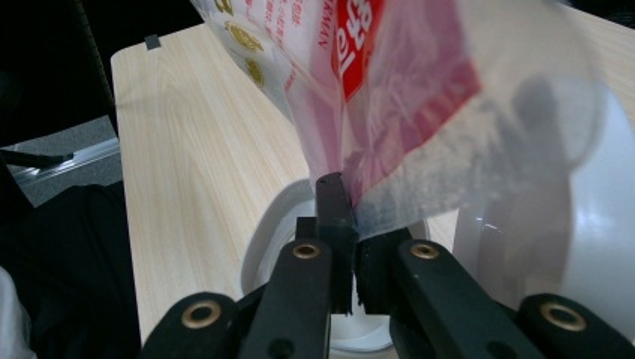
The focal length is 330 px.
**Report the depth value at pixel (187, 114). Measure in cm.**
37.9

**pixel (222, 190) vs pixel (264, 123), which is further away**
pixel (264, 123)

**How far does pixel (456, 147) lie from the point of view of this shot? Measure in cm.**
7.5

